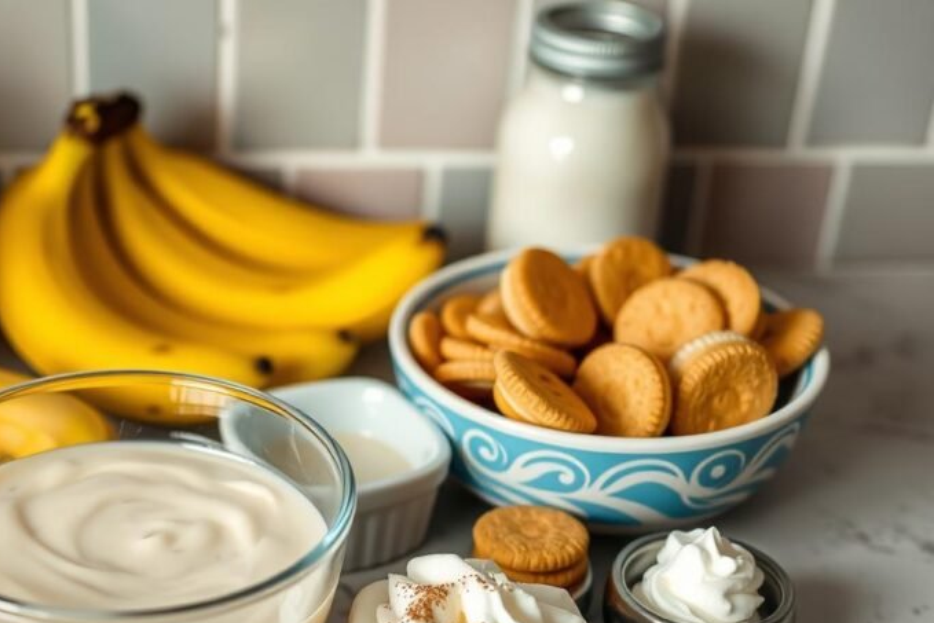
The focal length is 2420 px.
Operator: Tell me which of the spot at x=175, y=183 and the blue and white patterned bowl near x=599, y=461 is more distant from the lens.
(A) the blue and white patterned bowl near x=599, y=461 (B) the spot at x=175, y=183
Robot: (B)
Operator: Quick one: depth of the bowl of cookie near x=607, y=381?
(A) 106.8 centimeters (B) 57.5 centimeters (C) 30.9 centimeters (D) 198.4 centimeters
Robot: (A)
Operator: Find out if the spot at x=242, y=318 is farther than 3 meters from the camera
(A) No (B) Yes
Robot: (A)
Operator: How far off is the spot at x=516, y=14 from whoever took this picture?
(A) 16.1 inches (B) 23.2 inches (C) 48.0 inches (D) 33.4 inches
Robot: (C)
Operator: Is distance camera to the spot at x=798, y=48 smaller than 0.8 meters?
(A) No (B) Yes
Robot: (A)
